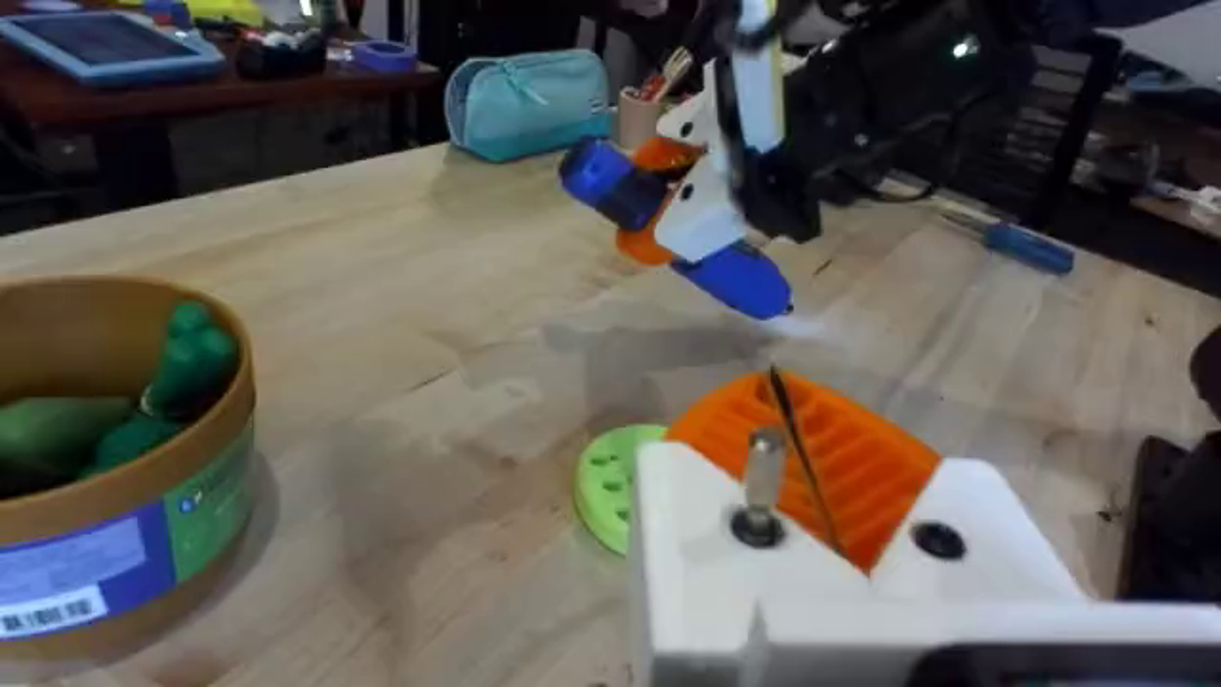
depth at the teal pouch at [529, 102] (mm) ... 798
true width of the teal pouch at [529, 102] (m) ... 0.11
